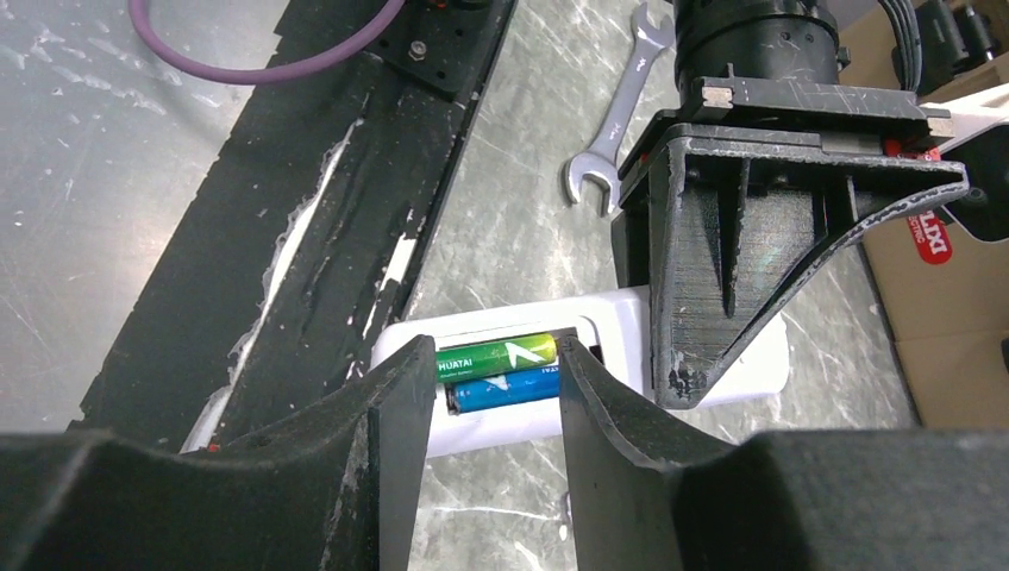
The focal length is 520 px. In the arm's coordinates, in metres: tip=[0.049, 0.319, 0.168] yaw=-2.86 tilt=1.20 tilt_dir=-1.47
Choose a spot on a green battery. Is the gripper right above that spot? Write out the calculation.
Green battery: pixel (495, 357)
Where the gripper would land: (478, 353)
Gap right in the image ≈ 0.005 m
Gap up in the image ≈ 0.000 m
Image right, in the arm's axes = (cos(yaw), sin(yaw)) = (cos(-2.86), sin(-2.86)) = (-0.961, -0.278)
Image up, in the arm's axes = (-sin(yaw), cos(yaw)) = (0.278, -0.961)
Move = gap right · image right + gap up · image up = 0.005 · (-0.961, -0.278) + 0.000 · (0.278, -0.961) = (-0.005, -0.001) m
Goal = tip + move = (0.049, 0.319) + (-0.005, -0.001) = (0.044, 0.318) m
Distance to move = √((-0.005)² + (-0.001)²) = 0.005 m
Lined up (within 0.02 m)? 0.005 < 0.02, so yes
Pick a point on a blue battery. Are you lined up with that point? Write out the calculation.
Blue battery: pixel (531, 386)
Where the gripper would land: (478, 353)
Gap right in the image ≈ 0.017 m
Gap up in the image ≈ -0.009 m
Image right, in the arm's axes = (cos(yaw), sin(yaw)) = (cos(-2.86), sin(-2.86)) = (-0.961, -0.278)
Image up, in the arm's axes = (-sin(yaw), cos(yaw)) = (0.278, -0.961)
Move = gap right · image right + gap up · image up = 0.017 · (-0.961, -0.278) + (-0.009) · (0.278, -0.961) = (-0.019, 0.004) m
Goal = tip + move = (0.049, 0.319) + (-0.019, 0.004) = (0.030, 0.323) m
Distance to move = √((-0.019)² + 0.004²) = 0.019 m
Lined up (within 0.02 m)? 0.019 < 0.02, so yes
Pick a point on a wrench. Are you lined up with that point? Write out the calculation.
Wrench: pixel (594, 163)
Where the gripper would land: (478, 353)
Gap right in the image ≈ 0.141 m
Gap up in the image ≈ 0.172 m
Image right, in the arm's axes = (cos(yaw), sin(yaw)) = (cos(-2.86), sin(-2.86)) = (-0.961, -0.278)
Image up, in the arm's axes = (-sin(yaw), cos(yaw)) = (0.278, -0.961)
Move = gap right · image right + gap up · image up = 0.141 · (-0.961, -0.278) + 0.172 · (0.278, -0.961) = (-0.088, -0.204) m
Goal = tip + move = (0.049, 0.319) + (-0.088, -0.204) = (-0.039, 0.115) m
Distance to move = √((-0.088)² + (-0.204)²) = 0.222 m
Lined up (within 0.02 m)? 0.222 ≥ 0.02, so no
